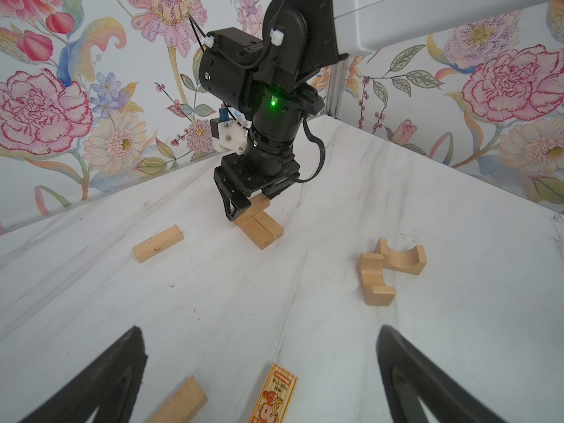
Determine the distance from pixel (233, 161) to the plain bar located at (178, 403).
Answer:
It's about 25.6 cm.
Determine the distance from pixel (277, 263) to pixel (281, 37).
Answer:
It's about 27.3 cm.
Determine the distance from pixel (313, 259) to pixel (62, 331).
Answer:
It's about 34.7 cm.
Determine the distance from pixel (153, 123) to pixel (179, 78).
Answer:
It's about 11.3 cm.
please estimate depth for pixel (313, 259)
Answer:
Roughly 37.9 cm.
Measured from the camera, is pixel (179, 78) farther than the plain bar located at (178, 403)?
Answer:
Yes
